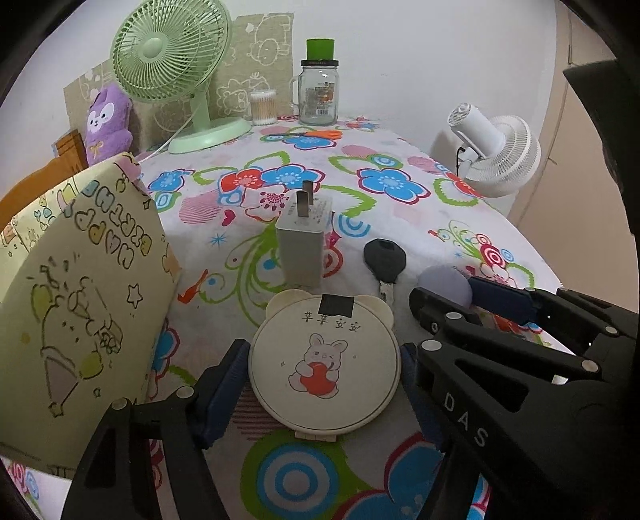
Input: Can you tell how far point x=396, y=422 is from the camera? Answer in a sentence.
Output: I'd estimate 10.2 cm.
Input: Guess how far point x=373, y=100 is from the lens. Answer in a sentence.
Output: I'd estimate 51.2 cm.
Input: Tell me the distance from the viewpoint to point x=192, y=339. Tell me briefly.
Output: Close to 12.8 cm.
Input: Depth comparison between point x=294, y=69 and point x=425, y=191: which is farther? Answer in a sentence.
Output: I think point x=294, y=69.
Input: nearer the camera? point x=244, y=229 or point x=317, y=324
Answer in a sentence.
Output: That's point x=317, y=324.
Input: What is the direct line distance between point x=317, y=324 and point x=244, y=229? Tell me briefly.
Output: Approximately 11.3 cm.
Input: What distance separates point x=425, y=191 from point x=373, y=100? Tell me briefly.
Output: Roughly 46.1 cm.
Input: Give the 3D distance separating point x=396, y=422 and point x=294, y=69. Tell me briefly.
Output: About 64.4 cm.
